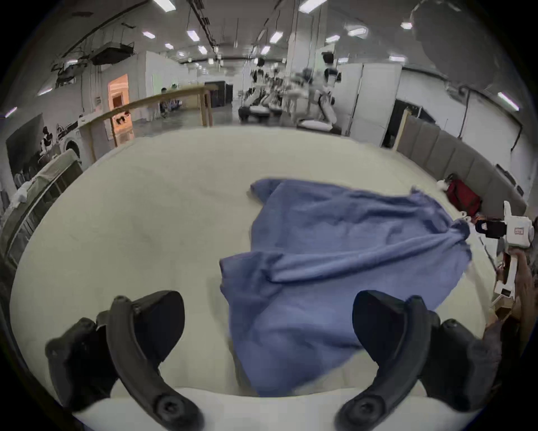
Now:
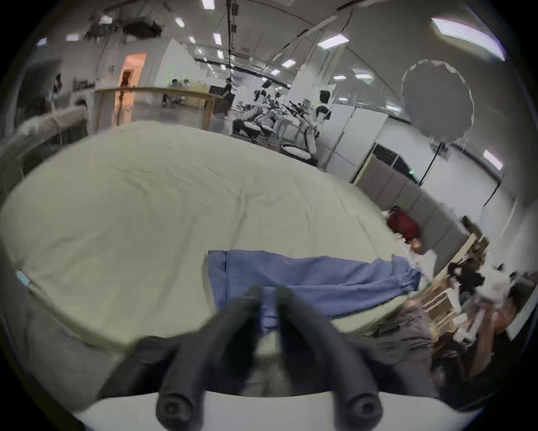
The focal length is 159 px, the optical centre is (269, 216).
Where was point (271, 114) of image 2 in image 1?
[275, 92]
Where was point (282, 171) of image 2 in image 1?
[318, 155]
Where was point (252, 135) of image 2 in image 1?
[262, 118]
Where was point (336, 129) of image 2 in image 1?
[350, 92]
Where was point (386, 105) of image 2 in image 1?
[390, 57]
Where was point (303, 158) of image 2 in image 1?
[325, 130]
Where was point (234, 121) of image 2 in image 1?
[239, 109]
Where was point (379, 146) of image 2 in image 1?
[398, 101]
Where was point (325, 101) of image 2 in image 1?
[331, 62]
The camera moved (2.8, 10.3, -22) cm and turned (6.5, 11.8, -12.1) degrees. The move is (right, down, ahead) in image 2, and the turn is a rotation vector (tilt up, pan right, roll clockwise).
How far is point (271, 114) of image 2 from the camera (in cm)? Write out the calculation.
In image 1: (275, 92)
Lens distortion: too large to triangulate
Estimated depth ≈ 407.3 cm
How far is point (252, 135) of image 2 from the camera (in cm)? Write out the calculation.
In image 1: (262, 118)
Lens distortion: too large to triangulate
Estimated depth ≈ 346.3 cm
